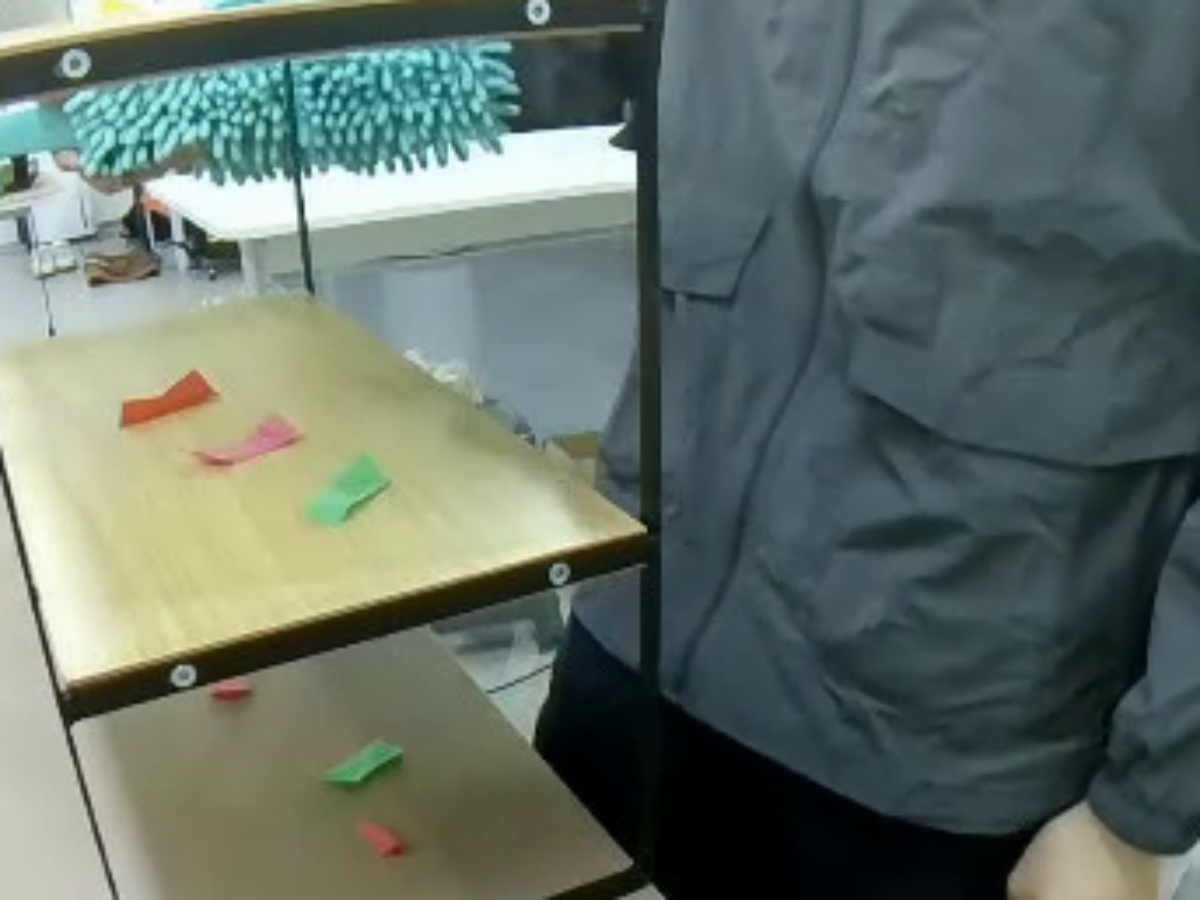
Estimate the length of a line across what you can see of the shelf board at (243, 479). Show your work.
Actual span: about 20.2 cm
Edge pixels: (22, 540), (488, 413)
Apparent span = sqrt((488 - 22)^2 + (540 - 413)^2) = 483 px
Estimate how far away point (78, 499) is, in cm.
49.0
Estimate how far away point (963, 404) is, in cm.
46.2
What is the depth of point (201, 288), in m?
5.228
